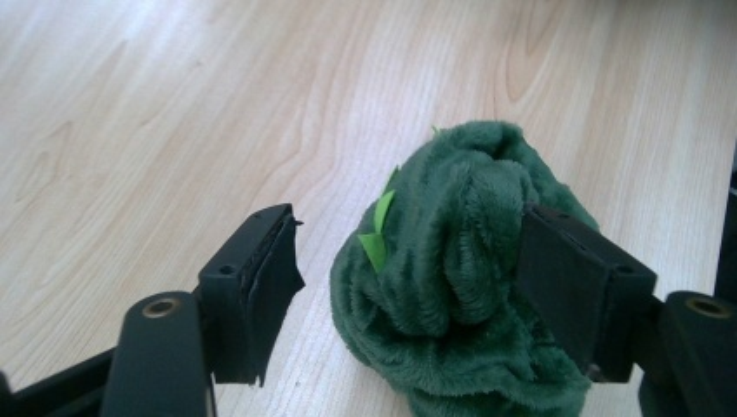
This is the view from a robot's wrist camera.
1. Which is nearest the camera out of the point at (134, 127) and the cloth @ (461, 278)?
the cloth @ (461, 278)
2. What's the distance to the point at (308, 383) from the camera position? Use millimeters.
roughly 201 mm
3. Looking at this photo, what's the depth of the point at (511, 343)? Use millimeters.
roughly 134 mm
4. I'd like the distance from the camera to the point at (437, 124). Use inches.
roughly 9.5 in
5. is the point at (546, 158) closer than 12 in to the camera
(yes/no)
yes
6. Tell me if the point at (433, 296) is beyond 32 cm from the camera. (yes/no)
no
